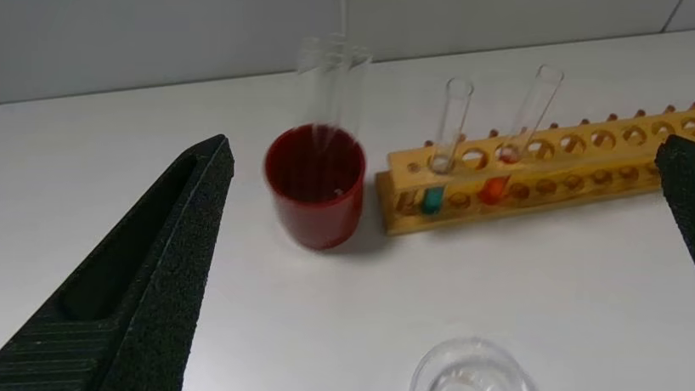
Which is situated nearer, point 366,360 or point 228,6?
point 366,360

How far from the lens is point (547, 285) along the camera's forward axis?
48.8 cm

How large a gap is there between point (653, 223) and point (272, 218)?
37.6cm

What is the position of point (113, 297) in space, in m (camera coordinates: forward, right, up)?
(0.083, -0.033, -0.015)

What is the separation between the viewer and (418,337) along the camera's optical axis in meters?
0.469

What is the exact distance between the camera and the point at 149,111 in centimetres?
61.8

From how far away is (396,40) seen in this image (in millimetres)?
611

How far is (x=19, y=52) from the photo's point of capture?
22.15 inches

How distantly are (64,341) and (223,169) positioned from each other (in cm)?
5.3

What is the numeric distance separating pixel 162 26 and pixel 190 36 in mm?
28

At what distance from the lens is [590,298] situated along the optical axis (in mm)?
479

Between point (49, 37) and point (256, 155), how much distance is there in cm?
22.6

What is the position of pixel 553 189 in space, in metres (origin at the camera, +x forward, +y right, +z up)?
(0.525, 0.204, 0.005)

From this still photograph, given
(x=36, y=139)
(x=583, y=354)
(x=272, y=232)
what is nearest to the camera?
(x=583, y=354)

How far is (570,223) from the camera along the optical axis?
52.2 cm

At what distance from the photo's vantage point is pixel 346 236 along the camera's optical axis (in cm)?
50.9

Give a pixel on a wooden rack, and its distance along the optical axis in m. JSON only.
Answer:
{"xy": [612, 152], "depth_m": 0.457}

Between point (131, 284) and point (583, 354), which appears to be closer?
point (131, 284)

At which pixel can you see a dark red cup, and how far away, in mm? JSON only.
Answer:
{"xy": [313, 184], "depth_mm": 511}
